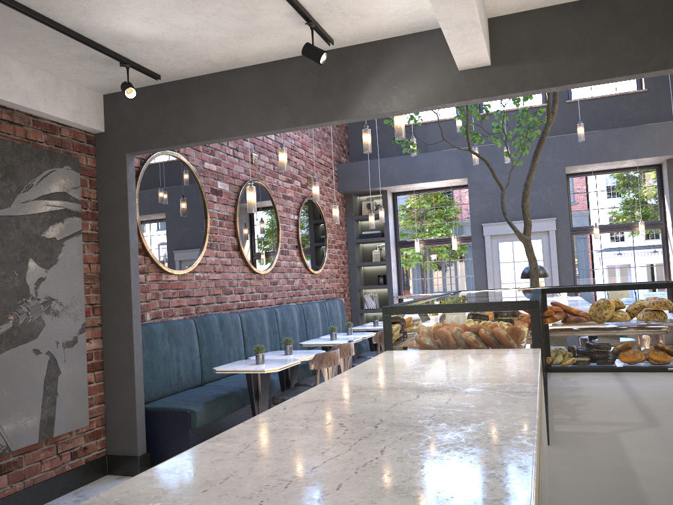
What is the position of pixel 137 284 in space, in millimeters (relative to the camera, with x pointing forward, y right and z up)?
(4597, -1573, -208)

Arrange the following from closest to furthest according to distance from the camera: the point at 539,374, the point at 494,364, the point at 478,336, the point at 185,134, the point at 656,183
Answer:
the point at 539,374, the point at 494,364, the point at 478,336, the point at 185,134, the point at 656,183

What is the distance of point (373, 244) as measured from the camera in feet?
35.6

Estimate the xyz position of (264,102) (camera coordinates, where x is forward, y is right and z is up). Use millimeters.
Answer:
(4183, -517, 1113)

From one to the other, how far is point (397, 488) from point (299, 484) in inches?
4.7

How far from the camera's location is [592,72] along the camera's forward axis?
3.46 metres

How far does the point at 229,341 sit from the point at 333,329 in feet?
3.98

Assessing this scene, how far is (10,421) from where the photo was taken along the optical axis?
373 cm

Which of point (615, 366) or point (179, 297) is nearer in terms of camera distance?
point (615, 366)

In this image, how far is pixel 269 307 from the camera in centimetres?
745

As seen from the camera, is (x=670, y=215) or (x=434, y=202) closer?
(x=670, y=215)

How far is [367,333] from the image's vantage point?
23.6 ft

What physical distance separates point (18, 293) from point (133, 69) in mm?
1745

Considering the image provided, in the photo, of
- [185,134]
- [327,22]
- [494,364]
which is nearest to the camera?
[494,364]

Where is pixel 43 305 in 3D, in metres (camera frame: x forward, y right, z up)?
(4.04, -2.03, -0.33)

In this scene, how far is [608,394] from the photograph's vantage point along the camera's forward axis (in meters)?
2.50

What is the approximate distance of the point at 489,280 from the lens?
9.36 meters

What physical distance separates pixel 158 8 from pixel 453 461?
129 inches

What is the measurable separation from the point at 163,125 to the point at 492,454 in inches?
165

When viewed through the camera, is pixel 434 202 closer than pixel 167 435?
No

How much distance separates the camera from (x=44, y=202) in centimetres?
411

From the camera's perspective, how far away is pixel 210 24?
3544 millimetres

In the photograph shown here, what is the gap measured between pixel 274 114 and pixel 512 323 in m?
2.79
